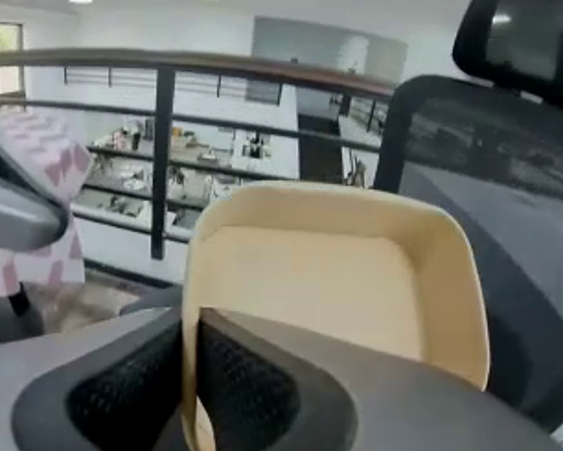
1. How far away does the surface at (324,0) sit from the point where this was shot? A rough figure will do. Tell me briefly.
That's 521 cm.
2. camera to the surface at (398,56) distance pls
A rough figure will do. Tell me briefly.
About 624 cm from the camera.
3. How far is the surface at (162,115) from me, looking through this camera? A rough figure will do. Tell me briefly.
It's 89 cm away.
